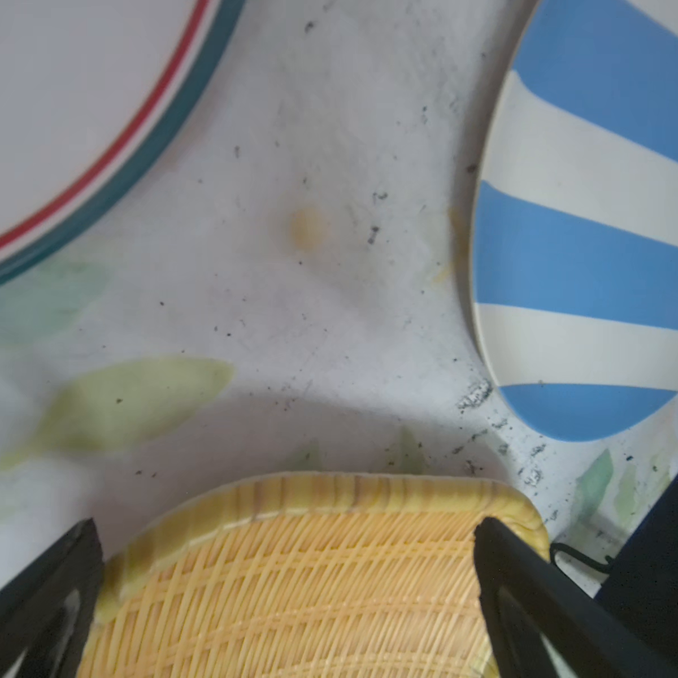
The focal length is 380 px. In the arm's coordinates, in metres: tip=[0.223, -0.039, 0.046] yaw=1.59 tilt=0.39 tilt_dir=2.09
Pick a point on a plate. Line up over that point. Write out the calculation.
Plate: at (656, 128)
Going straight down, the gripper lands at: (270, 506)
Error right in the image ≈ 0.163 m
Error up in the image ≈ 0.103 m
Image right, in the arm's axes = (cos(yaw), sin(yaw)) = (cos(1.59), sin(1.59)) = (-0.019, 1.000)
Image up, in the arm's axes = (-sin(yaw), cos(yaw)) = (-1.000, -0.019)
Move = error right × image right + error up × image up = 0.163 × (-0.019, 1.000) + 0.103 × (-1.000, -0.019) = (-0.106, 0.161) m
New position = tip + move = (0.223, -0.039) + (-0.106, 0.161) = (0.117, 0.122) m
Distance to move = √((-0.106)² + 0.161²) = 0.193 m
Lined up before the move (within 0.02 m)? 0.193 ≥ 0.02, so no
